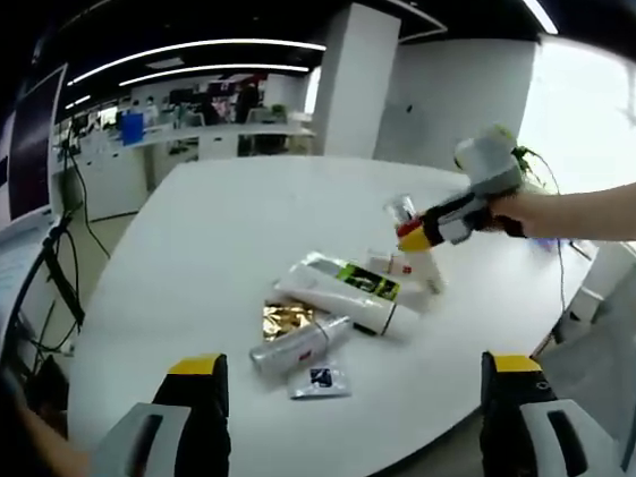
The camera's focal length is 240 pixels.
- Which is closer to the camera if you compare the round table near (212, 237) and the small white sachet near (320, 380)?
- It's the small white sachet.
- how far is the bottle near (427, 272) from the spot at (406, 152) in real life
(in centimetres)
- approx 321.2 cm
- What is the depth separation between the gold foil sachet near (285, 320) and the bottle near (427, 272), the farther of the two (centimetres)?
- 4.6 cm farther.
